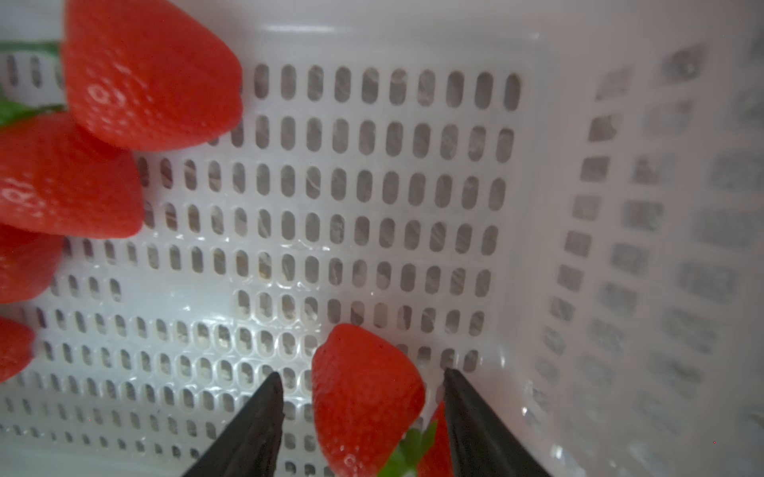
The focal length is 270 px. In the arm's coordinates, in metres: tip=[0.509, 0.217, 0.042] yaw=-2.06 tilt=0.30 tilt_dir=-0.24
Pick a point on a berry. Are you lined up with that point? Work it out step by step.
Berry: pixel (366, 395)
Where the gripper would land: (368, 387)
Offset right in the image ≈ 0.001 m
Offset up in the image ≈ 0.012 m, after correcting for the viewing angle (in raw pixels, the point is below the landing spot)
Image right, in the arm's axes = (cos(yaw), sin(yaw)) = (cos(-2.06), sin(-2.06)) = (-0.470, -0.883)
Image up, in the arm's axes = (-sin(yaw), cos(yaw)) = (0.883, -0.470)
Move = offset right × image right + offset up × image up = 0.001 × (-0.470, -0.883) + 0.012 × (0.883, -0.470) = (0.010, -0.007) m
Target = tip + move = (0.509, 0.217) + (0.010, -0.007) = (0.519, 0.210) m
Distance to move = √(0.010² + (-0.007)²) = 0.012 m
Lined up (within 0.02 m)? 0.012 < 0.02, so yes
